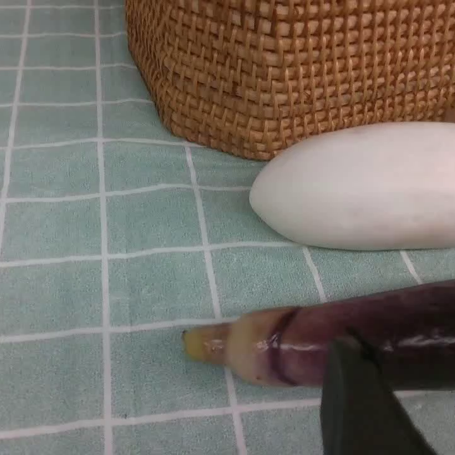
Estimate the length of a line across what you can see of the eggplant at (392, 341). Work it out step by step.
True span ≈ 3.8 cm
Edges: (386, 291), (398, 388)
Span in pixels = √((398 − 386)² + (388 − 291)²) = 98 px
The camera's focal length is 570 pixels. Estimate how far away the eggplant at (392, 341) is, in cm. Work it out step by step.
Depth = focal length × true span ÷ span in pixels = 570 × 3.8 ÷ 98 = 22.1 cm
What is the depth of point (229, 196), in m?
0.295
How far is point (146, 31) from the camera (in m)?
0.324
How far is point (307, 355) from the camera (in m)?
0.207
